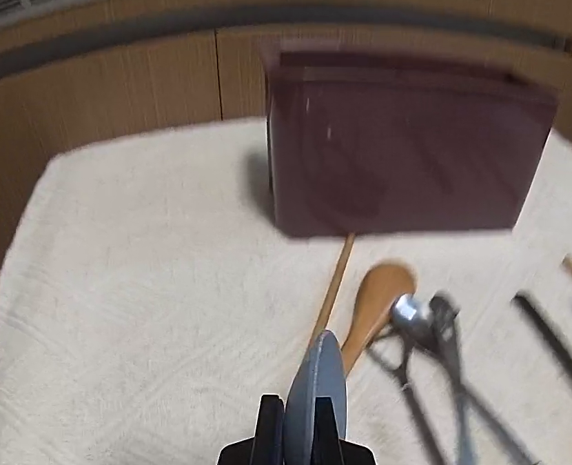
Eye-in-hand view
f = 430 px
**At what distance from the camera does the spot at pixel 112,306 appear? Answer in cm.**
22.3

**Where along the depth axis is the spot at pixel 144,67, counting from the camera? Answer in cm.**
37.2

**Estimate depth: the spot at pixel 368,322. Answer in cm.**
20.8

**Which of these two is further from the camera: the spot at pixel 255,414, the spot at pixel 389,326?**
spot at pixel 389,326

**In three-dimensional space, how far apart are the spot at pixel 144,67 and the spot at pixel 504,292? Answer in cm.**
35.9

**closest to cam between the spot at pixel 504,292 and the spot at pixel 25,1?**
spot at pixel 504,292

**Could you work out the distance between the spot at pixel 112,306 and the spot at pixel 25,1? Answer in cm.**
30.8

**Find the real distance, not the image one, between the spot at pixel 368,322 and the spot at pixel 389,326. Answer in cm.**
1.4

